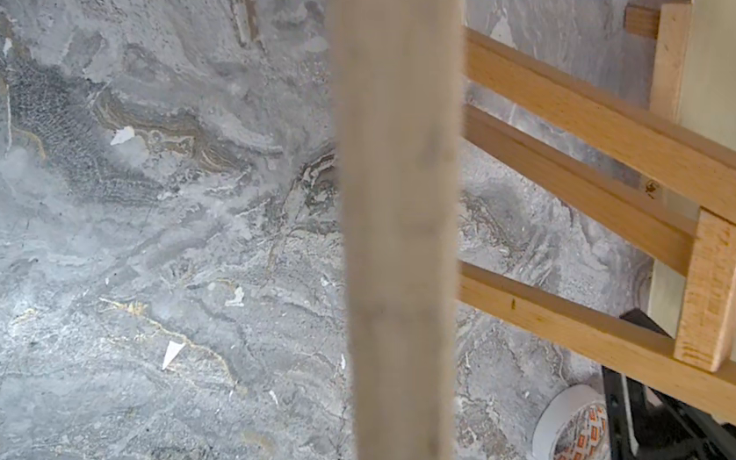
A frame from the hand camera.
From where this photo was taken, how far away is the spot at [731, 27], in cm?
Along the camera's viewing axis, the spot at [731, 27] is 38.2 cm out.
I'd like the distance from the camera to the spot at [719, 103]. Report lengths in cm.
In camera coordinates, the spot at [719, 103] has a depth of 40.7 cm.
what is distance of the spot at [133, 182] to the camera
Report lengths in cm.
The z-distance from the camera to the spot at [133, 182] is 33.0 cm.
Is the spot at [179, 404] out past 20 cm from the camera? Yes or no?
yes
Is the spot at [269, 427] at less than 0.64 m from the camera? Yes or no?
yes
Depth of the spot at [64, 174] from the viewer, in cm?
In this image, the depth of the spot at [64, 174] is roughly 31.3 cm.
